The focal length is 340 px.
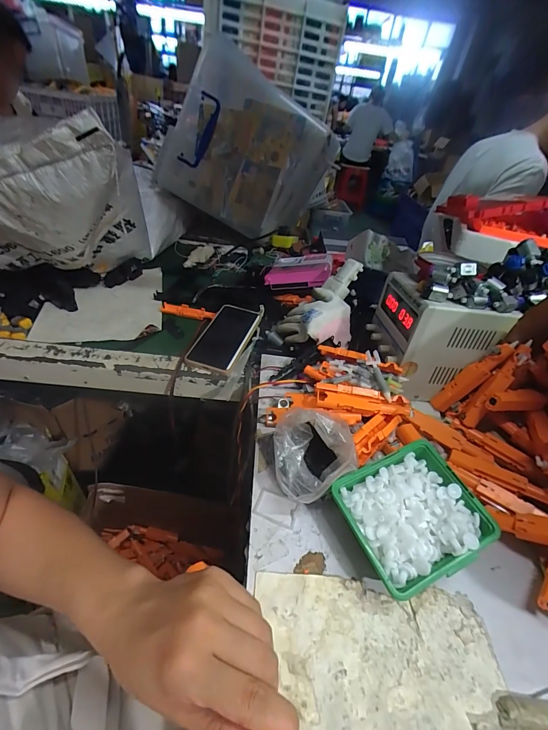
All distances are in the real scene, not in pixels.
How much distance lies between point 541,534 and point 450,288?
0.906 feet

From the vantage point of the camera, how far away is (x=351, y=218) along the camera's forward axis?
2612 millimetres

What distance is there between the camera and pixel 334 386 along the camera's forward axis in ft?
1.422

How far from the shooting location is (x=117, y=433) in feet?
3.305

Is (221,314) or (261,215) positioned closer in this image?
(221,314)

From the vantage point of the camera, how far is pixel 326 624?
0.956 feet

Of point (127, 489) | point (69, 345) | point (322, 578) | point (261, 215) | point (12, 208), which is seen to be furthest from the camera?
point (261, 215)

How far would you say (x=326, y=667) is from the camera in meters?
0.270

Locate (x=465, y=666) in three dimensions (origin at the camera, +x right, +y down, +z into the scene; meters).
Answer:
(0.159, 0.251, 0.283)

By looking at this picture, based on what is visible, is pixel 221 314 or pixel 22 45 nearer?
pixel 221 314

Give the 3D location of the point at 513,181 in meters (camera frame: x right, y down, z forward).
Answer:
(0.644, -0.494, 0.914)

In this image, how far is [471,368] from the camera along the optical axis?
44.9cm

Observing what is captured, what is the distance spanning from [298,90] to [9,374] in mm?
1117

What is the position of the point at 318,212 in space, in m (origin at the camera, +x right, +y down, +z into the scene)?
(0.349, -1.196, 2.656)

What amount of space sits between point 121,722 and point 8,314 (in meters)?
0.567

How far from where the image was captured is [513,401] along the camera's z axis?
412 millimetres

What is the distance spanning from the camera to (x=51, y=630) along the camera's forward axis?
1.155 ft

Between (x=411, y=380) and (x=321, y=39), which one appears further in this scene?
(x=321, y=39)

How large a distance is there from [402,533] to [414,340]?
22.8cm

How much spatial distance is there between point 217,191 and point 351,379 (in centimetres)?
62.8

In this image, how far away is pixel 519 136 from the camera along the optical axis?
928mm

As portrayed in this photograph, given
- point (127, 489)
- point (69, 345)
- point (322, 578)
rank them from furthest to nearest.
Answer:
point (127, 489) > point (69, 345) > point (322, 578)

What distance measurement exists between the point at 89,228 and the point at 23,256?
0.157m
